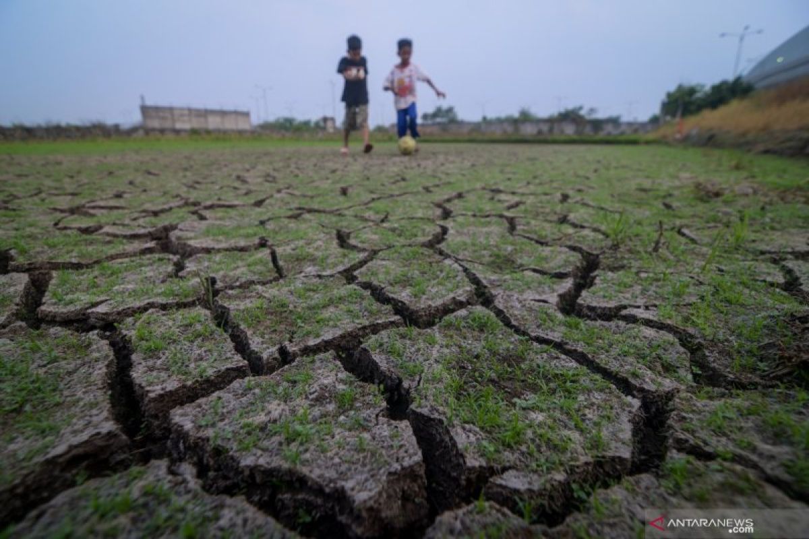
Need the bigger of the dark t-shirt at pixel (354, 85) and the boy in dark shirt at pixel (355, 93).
boy in dark shirt
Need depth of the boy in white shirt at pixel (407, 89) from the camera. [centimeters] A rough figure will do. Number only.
471
